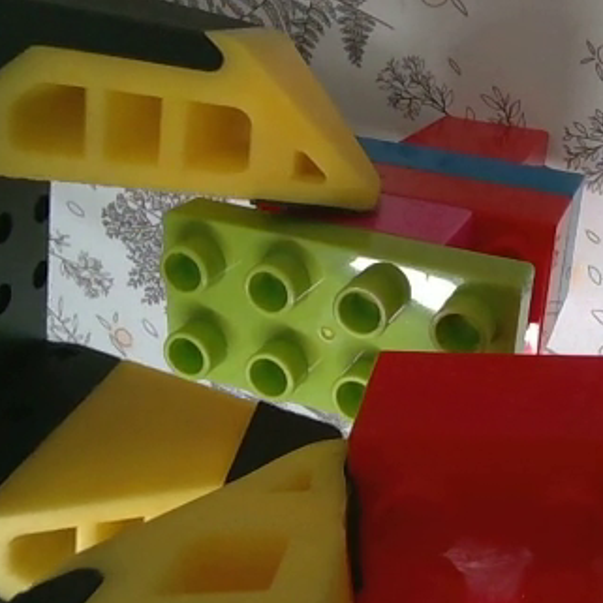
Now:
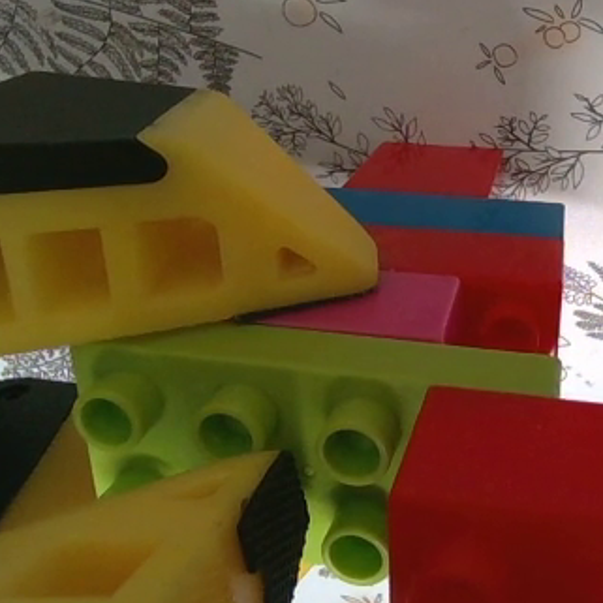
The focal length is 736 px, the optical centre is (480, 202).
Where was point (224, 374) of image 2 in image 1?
moved
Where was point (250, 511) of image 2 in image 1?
on the gripper
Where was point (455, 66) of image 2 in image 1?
[562, 59]
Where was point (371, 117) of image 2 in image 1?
[480, 94]
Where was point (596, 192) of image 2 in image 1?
out of view
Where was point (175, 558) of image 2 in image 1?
on the gripper
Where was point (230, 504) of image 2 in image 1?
on the gripper
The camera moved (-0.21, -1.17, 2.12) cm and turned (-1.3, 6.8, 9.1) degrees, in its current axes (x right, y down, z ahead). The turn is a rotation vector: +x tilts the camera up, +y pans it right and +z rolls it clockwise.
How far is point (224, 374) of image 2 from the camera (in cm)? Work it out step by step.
Same point in image 1: it moved, so can't triangulate
Depth ≈ 9.3 cm
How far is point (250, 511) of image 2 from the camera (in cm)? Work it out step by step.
Same point in image 1: it moves with the camera, so can't triangulate
Depth ≈ 7.7 cm
